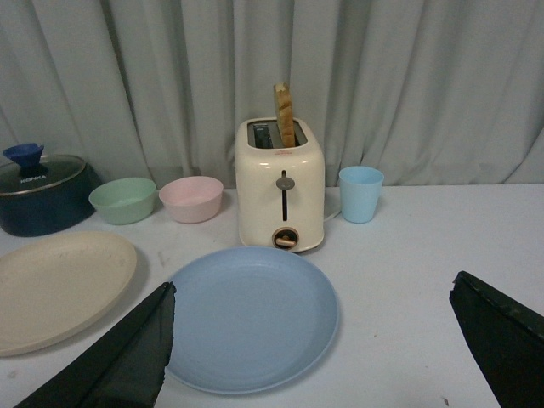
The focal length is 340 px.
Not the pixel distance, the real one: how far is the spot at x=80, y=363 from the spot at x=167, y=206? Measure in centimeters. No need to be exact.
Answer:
Best guess: 55 centimetres.
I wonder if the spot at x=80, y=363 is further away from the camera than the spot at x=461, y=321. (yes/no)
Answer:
no
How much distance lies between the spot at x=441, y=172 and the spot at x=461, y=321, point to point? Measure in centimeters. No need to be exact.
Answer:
It's about 69 centimetres.
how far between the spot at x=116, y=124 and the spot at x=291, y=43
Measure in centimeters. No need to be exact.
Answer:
Around 35 centimetres, point to point.
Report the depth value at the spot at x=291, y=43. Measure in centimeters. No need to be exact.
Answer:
It's 56 centimetres away.
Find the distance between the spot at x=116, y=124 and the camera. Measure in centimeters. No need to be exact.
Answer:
Looks like 63 centimetres.
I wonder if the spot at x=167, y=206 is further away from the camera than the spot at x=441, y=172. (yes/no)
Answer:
no
